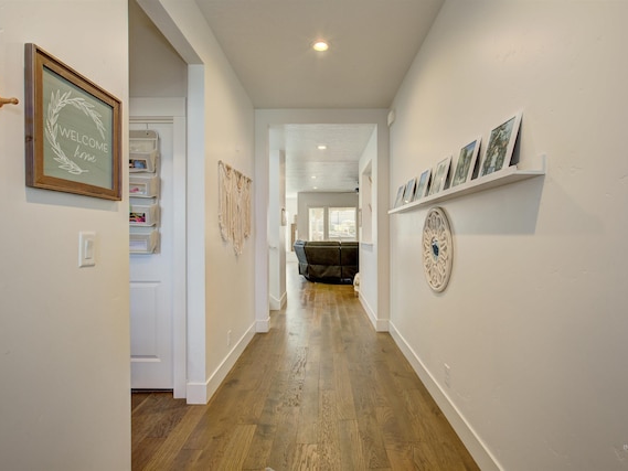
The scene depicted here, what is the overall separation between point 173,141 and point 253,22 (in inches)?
39.3

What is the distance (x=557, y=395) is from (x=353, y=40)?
2510 mm

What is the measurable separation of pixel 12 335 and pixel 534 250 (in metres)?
1.61

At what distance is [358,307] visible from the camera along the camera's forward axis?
201 inches

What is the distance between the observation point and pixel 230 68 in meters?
2.91

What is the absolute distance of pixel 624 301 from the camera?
820mm

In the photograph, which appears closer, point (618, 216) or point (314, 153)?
point (618, 216)

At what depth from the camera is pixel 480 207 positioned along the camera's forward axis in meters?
1.58

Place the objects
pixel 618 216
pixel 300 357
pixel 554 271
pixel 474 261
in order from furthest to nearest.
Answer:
pixel 300 357
pixel 474 261
pixel 554 271
pixel 618 216

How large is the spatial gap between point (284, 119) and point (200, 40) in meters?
1.74

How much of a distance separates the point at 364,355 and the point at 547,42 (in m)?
2.69

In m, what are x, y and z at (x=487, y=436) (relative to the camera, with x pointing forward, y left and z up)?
(1.50, -0.80, -0.92)

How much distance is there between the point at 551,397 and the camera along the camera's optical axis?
109 cm

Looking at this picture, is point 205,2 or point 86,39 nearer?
point 86,39

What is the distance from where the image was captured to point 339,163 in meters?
6.76

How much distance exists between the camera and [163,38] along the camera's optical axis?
219 cm

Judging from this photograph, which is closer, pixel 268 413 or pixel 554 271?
pixel 554 271

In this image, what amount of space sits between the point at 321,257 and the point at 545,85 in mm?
6610

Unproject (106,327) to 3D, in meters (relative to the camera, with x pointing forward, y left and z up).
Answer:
(1.24, 0.76, -0.34)

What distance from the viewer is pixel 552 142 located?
3.52ft

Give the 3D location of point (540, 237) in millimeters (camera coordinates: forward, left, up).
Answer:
(1132, -791, -8)

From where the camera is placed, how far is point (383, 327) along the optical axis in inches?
150

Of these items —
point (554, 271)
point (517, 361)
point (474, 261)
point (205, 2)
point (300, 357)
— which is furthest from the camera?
point (300, 357)
